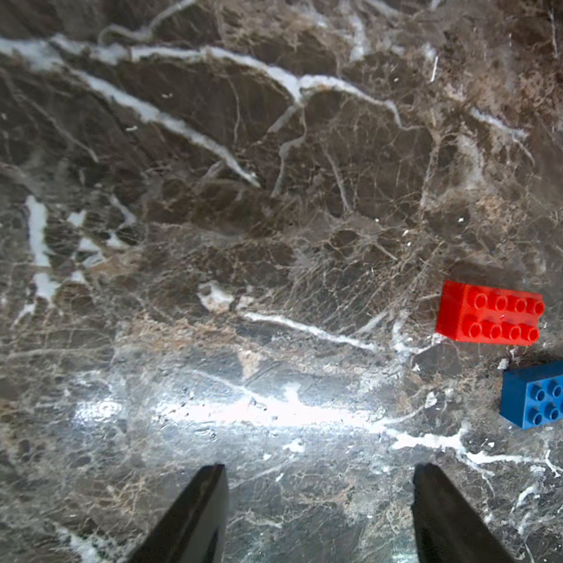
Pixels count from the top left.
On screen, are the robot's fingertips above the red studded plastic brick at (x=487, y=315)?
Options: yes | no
no
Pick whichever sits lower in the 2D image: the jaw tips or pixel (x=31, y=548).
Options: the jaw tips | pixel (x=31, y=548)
pixel (x=31, y=548)
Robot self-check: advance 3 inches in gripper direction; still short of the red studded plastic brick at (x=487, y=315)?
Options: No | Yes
Yes
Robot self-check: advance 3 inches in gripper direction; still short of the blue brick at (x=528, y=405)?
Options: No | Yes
Yes
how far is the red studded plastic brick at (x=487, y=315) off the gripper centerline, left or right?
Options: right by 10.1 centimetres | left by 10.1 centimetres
right by 10.1 centimetres
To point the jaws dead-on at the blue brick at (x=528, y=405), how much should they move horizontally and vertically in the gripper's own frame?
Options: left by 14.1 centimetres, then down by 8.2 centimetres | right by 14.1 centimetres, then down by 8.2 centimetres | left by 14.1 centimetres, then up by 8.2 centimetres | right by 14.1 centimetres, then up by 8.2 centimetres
right by 14.1 centimetres, then down by 8.2 centimetres
